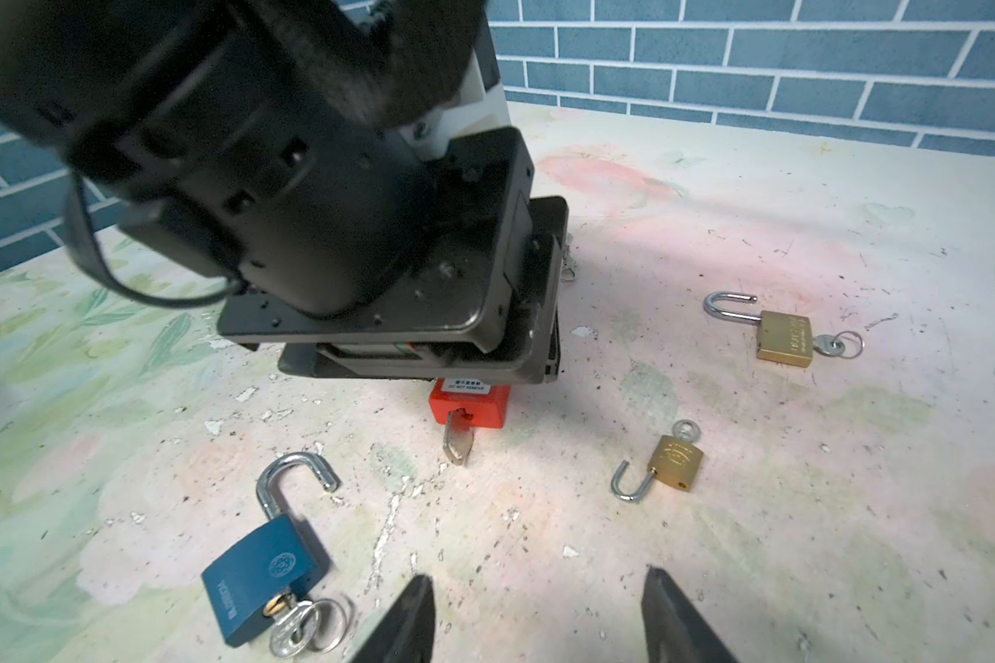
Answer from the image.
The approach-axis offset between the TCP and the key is 11.0cm.
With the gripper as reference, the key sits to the left.
